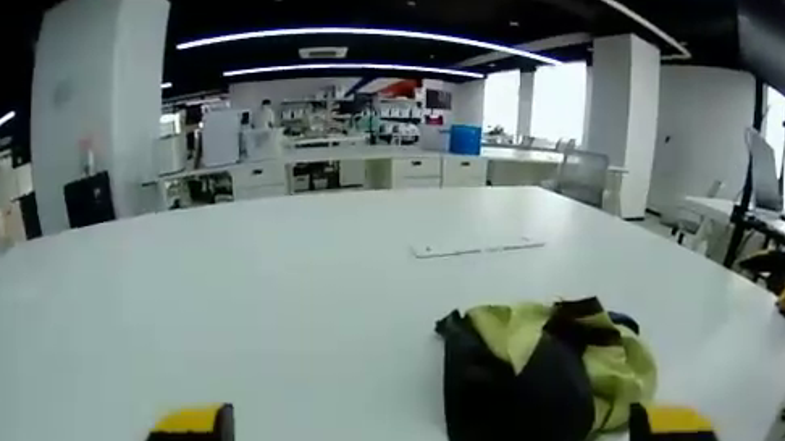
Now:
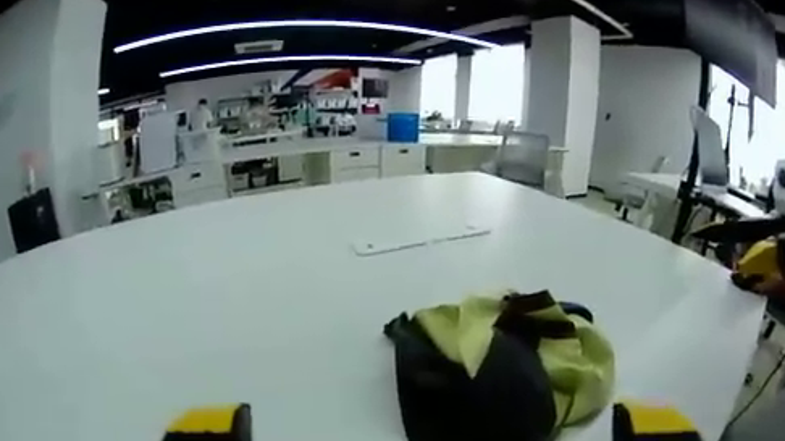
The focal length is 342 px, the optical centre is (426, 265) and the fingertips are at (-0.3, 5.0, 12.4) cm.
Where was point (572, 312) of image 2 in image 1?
[619, 322]
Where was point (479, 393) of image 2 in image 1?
[522, 390]
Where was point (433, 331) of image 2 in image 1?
[483, 329]
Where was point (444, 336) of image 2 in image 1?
[494, 334]
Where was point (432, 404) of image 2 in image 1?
[476, 399]
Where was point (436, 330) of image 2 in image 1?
[487, 328]
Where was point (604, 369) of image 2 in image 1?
[645, 379]
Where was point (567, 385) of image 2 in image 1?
[608, 392]
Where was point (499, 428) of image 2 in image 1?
[539, 427]
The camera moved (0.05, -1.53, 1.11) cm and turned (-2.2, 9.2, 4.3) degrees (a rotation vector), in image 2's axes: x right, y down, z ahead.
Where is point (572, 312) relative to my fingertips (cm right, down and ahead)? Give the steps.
Same point in image 1: (619, 322)
Lens distortion: too large to triangulate
Depth by eye ≈ 34.1 cm
Right of the camera ≈ 15.6 cm
Down from the camera ≈ 5.1 cm
From the fingertips = (right, down, depth) - fingertips = (15.6, 5.1, 34.1) - (-0.3, 5.0, 12.4) = (15.9, 0.1, 21.7) cm
Between the fingers? no
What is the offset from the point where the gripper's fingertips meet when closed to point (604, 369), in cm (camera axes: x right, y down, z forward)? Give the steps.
Same point in image 1: (645, 379)
Lens distortion: too large to triangulate
Depth by eye ≈ 29.2 cm
Right of the camera ≈ 17.5 cm
Down from the camera ≈ 10.2 cm
From the fingertips = (right, down, depth) - fingertips = (17.5, 10.2, 29.2) - (-0.3, 5.0, 12.4) = (17.8, 5.2, 16.8) cm
Between the fingers? no
